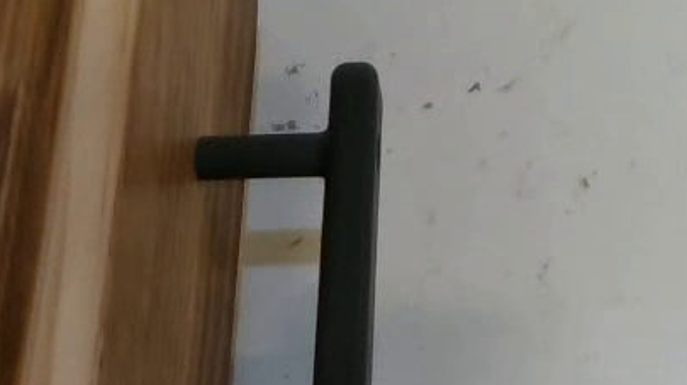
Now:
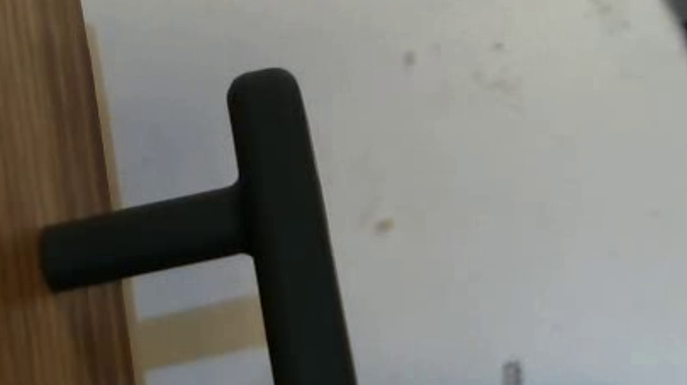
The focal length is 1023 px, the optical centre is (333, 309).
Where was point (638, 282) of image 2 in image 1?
out of view
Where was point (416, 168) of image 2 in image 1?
out of view
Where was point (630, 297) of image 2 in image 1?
out of view
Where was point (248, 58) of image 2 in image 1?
out of view
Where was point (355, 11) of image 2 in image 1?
out of view
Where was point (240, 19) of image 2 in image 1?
out of view
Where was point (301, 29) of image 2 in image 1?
out of view
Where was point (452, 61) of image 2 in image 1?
out of view
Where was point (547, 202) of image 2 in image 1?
out of view
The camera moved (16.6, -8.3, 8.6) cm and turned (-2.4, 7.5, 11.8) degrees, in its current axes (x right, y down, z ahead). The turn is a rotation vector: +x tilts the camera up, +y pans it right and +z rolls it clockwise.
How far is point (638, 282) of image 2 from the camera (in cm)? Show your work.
Match in image 1: out of view, so can't triangulate
Depth by eye ~ 26.5 cm
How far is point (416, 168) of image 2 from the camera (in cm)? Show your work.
Match in image 1: out of view, so can't triangulate
Depth by eye ~ 26.9 cm
